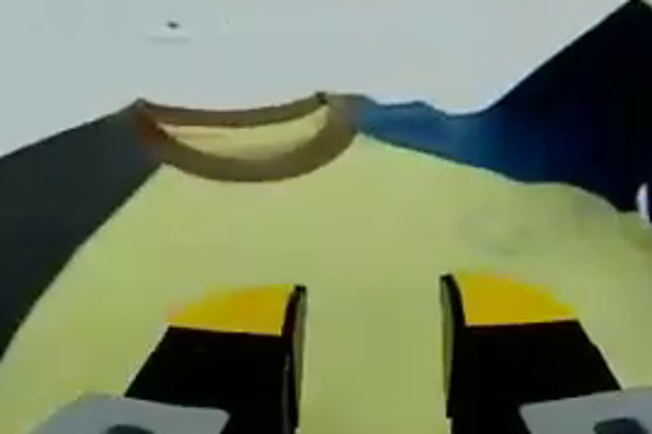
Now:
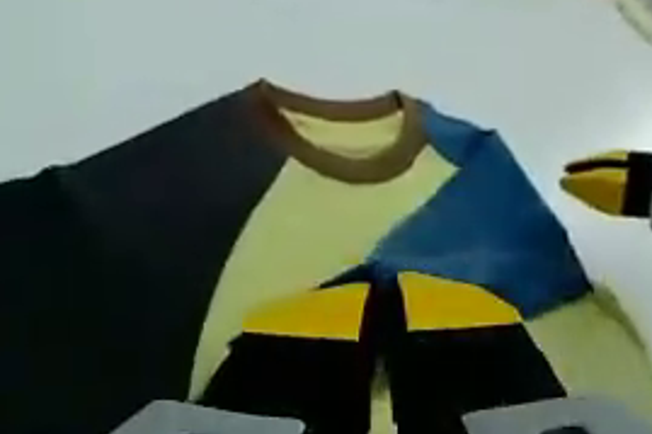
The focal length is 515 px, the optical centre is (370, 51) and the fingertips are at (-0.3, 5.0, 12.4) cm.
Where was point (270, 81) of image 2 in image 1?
[150, 101]
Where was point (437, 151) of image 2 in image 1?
[376, 139]
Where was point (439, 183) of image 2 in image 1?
[382, 168]
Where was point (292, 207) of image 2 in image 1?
[171, 210]
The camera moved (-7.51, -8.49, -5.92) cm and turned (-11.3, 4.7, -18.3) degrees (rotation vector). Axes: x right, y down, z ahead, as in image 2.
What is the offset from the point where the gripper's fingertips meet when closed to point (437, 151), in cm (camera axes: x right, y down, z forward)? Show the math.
In image 1: (376, 139)
Lens distortion: small
Corrected for the turn = (376, 139) rotated by (11.3, -4.7, 18.3) degrees = (323, 29)
Shift in y = 29 - 151 = -122 px
Pixels from centre = 29 - 51 = -22 px
Depth = (focal length × move down - pixels from centre × move ahead) / shift = (515 × (-8.49) - (-22) × (-5.92)) / (-122) = (-4372.35 - 130.24) / (-122) = -4502.59 / (-122) = 36.9 cm
Right of the camera ≈ 4.9 cm
Down from the camera ≈ 7.3 cm
Offset = (right, down, depth) - fingertips = (4.9, 7.3, 36.9) - (-0.3, 5.0, 12.4) = (5.2, 2.3, 24.5) cm
If I closed now, would that point be between the fingertips? no
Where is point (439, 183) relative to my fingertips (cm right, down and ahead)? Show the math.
In image 1: (382, 168)
Lens distortion: small
Corrected for the turn = (382, 168) rotated by (11.3, -4.7, 18.3) degrees = (320, 58)
Shift in y = 58 - 183 = -125 px
Pixels from centre = 58 - 51 = 7 px
Depth = (focal length × move down - pixels from centre × move ahead) / shift = (515 × (-8.49) - 7 × (-5.92)) / (-125) = (-4372.35 - (-41.44)) / (-125) = -4330.91 / (-125) = 34.6 cm
Right of the camera ≈ 4.8 cm
Down from the camera ≈ 9.1 cm
Offset = (right, down, depth) - fingertips = (4.8, 9.1, 34.6) - (-0.3, 5.0, 12.4) = (5.1, 4.1, 22.2) cm
If I closed now, would that point be between the fingertips? no
